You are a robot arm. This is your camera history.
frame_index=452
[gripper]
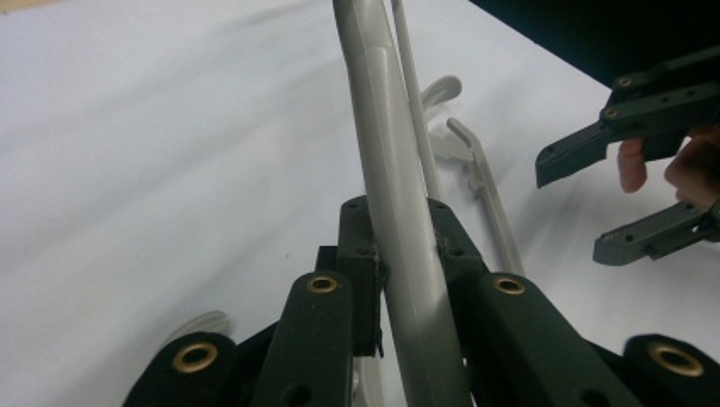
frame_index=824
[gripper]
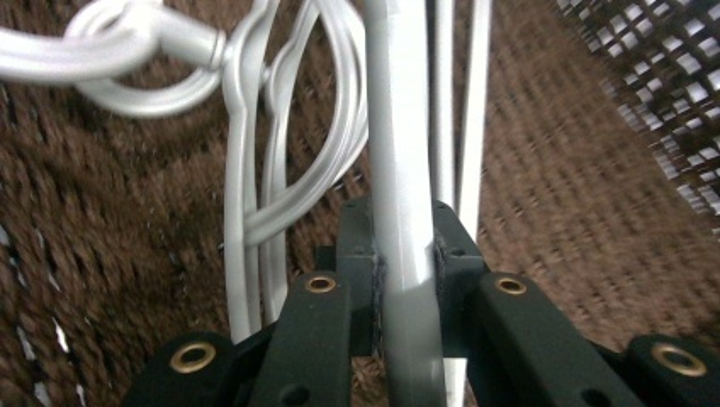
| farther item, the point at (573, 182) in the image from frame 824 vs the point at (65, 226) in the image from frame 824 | the point at (573, 182) in the image from frame 824 |
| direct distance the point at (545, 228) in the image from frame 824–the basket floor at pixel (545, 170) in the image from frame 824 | 0.03 m |
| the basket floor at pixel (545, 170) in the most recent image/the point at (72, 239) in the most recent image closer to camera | the point at (72, 239) in the most recent image |
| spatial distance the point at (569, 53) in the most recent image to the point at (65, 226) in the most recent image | 0.27 m |
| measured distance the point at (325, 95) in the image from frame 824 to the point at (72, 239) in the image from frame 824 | 0.14 m |
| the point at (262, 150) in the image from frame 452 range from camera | 0.23 m |
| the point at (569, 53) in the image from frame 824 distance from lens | 0.21 m |
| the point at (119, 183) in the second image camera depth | 0.17 m |
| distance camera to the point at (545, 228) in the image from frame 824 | 0.19 m |
